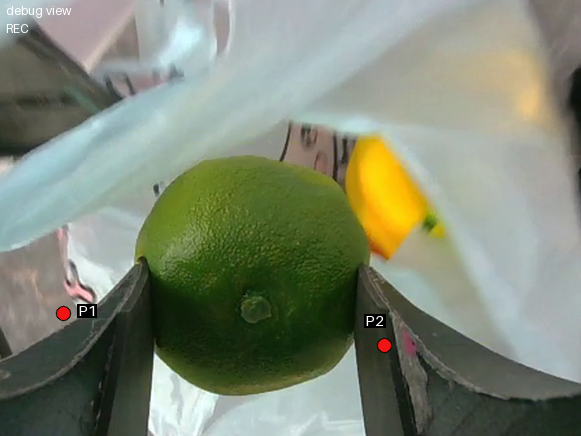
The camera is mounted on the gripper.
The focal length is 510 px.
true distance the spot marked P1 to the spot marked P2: 46.2 centimetres
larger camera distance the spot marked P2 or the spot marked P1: The spot marked P1
